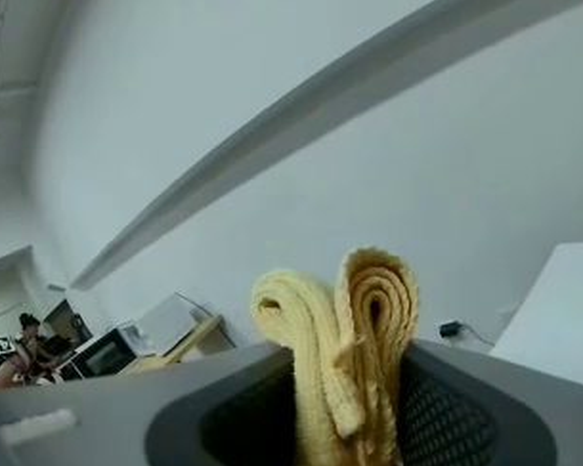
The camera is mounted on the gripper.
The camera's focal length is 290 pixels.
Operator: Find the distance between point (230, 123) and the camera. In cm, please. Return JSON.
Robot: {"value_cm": 106.7}
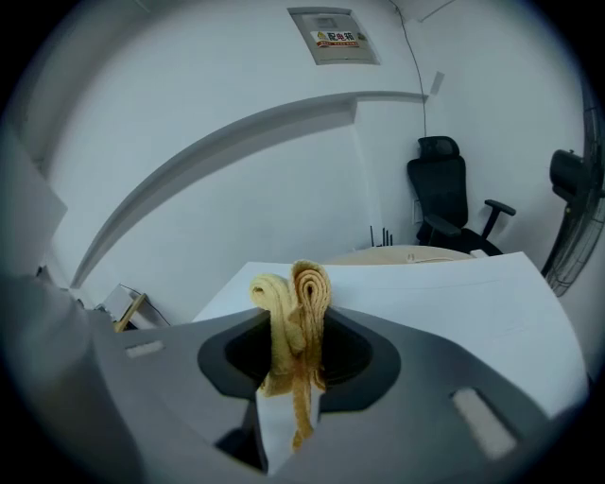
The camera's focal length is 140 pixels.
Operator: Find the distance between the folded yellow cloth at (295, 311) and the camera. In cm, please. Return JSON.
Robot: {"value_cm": 8.6}
